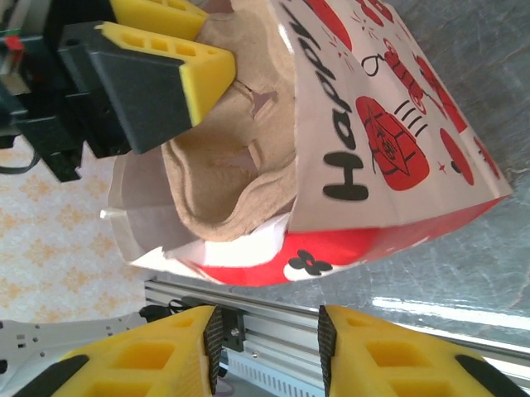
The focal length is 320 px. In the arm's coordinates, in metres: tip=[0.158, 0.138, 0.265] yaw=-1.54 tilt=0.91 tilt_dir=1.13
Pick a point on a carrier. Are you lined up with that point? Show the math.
Carrier: pixel (232, 186)
Spot straight below the gripper: (504, 221)
Gap right in the image ≈ -0.083 m
Gap up in the image ≈ 0.033 m
Image right, in the arm's axes = (cos(yaw), sin(yaw)) = (cos(-1.54), sin(-1.54)) = (0.031, -1.000)
Image up, in the arm's axes = (-sin(yaw), cos(yaw)) = (1.000, 0.031)
Move = gap right × image right + gap up × image up = -0.083 × (0.031, -1.000) + 0.033 × (1.000, 0.031) = (0.030, 0.084) m
New position = tip + move = (0.158, 0.138) + (0.030, 0.084) = (0.188, 0.222) m
Distance to move = √(0.030² + 0.084²) = 0.089 m
Lined up (within 0.02 m)? 0.089 ≥ 0.02, so no
